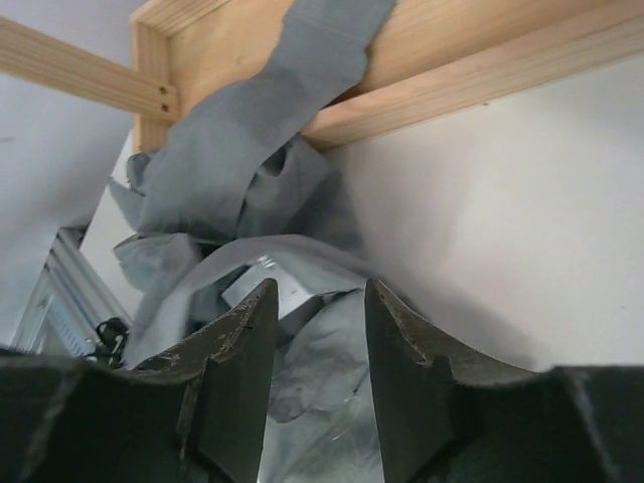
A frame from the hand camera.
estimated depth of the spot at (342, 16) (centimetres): 37.8
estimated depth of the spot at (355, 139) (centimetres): 36.8
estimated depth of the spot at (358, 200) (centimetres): 37.2
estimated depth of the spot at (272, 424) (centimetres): 31.1
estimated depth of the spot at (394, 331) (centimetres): 9.4
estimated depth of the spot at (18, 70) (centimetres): 35.1
